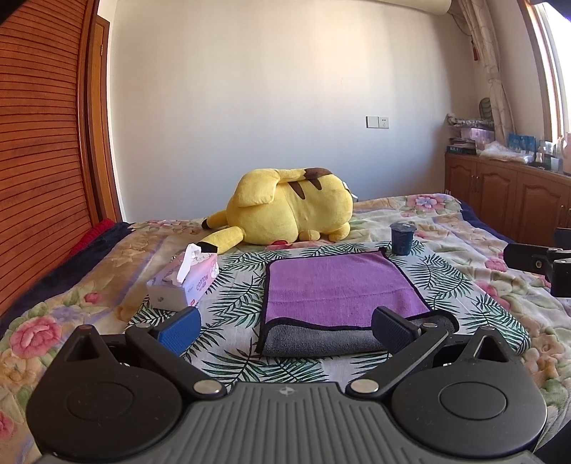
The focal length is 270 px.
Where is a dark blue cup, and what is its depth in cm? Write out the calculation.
Location: (402, 238)
Endpoints: (403, 222), (403, 256)
Size in pixels = 256 - 222 = 34 px
True size ~ 8.1 cm
Distance from the camera = focal length * true size / size in pixels = 270 * 8.1 / 34 = 64.3 cm
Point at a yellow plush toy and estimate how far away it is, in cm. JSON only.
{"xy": [289, 213], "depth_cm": 75.2}
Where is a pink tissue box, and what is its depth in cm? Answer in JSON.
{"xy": [186, 282], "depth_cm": 42.9}
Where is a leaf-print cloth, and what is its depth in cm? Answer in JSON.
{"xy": [236, 289], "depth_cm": 50.9}
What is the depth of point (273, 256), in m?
0.64
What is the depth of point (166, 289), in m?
0.42
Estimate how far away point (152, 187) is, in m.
1.67
